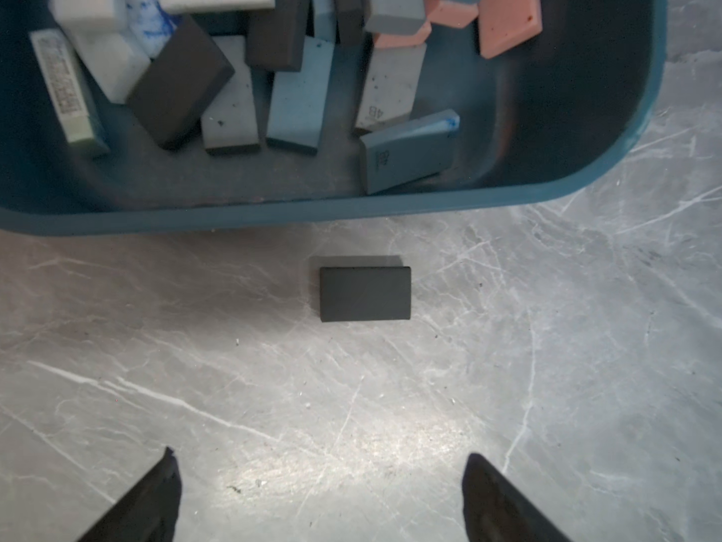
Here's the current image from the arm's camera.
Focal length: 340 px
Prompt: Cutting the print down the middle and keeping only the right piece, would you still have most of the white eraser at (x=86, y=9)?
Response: no

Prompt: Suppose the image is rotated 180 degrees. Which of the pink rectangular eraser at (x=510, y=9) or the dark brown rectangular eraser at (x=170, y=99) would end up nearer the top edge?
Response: the dark brown rectangular eraser

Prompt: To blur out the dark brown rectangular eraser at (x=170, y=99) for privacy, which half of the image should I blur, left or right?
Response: left

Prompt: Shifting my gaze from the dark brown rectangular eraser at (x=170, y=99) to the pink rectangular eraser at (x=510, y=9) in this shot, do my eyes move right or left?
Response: right

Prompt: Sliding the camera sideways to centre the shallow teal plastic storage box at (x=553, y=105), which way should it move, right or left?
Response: right

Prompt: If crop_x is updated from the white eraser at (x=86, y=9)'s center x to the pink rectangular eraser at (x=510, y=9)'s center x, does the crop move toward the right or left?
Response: right

